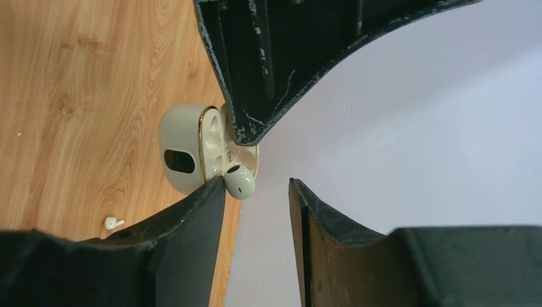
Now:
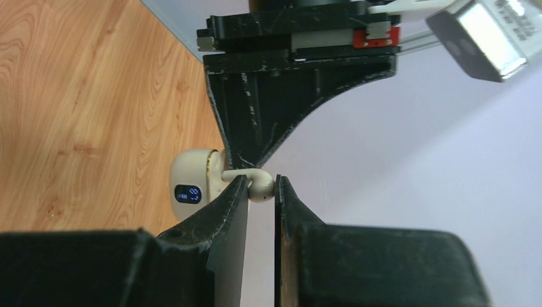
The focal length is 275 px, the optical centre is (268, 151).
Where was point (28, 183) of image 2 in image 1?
[33, 77]
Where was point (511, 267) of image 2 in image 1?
[524, 216]
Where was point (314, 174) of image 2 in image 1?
[339, 94]
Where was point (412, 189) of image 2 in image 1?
[444, 125]
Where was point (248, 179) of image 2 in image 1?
moved
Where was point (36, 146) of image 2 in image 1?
[35, 36]
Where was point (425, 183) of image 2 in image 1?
[460, 120]
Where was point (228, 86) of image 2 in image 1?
moved
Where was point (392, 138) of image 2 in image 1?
[438, 63]
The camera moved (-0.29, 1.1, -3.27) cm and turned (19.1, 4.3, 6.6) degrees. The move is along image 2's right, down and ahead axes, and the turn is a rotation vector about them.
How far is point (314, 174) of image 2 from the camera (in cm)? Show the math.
In image 1: (339, 94)
Lens distortion: small
With the camera's turn undone = (339, 94) rotated by (-19.1, -4.3, -6.6) degrees = (315, 180)
Parallax in y = 180 - 174 = 6 px, too small to triangulate
Estimated depth ≈ 68.4 cm
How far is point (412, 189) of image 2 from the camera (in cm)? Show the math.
In image 1: (444, 125)
Lens distortion: small
With the camera's turn undone = (444, 125) rotated by (-19.1, -4.3, -6.6) degrees = (419, 198)
Parallax in y = 198 - 189 = 9 px, too small to triangulate
Estimated depth ≈ 57.2 cm
